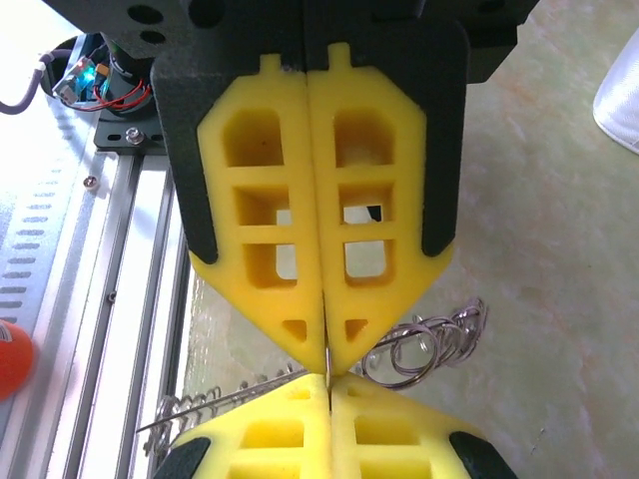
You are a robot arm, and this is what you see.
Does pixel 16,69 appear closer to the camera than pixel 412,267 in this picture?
no
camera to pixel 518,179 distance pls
about 0.321 m
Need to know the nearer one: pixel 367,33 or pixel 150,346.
pixel 367,33
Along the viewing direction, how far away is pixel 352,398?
about 0.077 m
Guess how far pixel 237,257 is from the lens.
about 0.076 m
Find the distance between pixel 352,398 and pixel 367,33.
about 0.066 m
